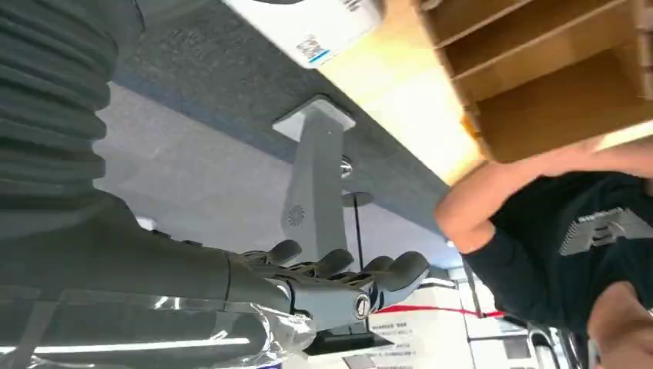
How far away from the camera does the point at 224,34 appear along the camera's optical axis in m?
1.167

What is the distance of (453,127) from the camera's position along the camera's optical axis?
46.2cm

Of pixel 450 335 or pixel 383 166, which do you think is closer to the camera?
pixel 383 166

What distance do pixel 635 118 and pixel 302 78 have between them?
1.267m

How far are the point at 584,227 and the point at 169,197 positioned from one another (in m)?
2.279

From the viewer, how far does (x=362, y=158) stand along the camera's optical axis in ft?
6.642

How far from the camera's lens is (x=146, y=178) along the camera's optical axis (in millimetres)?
2048

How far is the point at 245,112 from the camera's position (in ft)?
5.091

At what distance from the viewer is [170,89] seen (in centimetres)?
138.2

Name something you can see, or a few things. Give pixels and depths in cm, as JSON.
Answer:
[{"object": "box", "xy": [539, 69], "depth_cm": 26.9}, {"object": "sensor", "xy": [308, 23], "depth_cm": 25.9}]

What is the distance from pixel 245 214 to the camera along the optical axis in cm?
268.4

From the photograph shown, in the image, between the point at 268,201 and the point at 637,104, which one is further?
the point at 268,201

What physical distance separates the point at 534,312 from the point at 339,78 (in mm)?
709

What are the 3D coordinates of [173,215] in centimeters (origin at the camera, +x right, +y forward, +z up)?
(-120.4, 258.7, -22.5)

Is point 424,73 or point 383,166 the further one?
point 383,166

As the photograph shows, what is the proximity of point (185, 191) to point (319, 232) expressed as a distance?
133.5cm

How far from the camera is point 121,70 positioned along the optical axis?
1.268m

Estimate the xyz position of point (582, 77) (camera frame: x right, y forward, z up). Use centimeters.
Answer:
(19.9, 25.7, 8.6)
